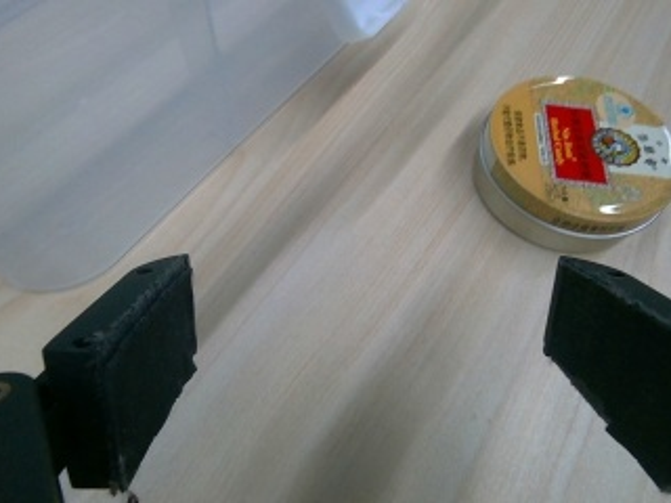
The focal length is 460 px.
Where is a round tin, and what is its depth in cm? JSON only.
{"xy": [579, 160], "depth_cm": 16.3}
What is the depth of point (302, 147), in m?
0.192
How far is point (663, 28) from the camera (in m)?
0.238
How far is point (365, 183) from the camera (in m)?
0.184
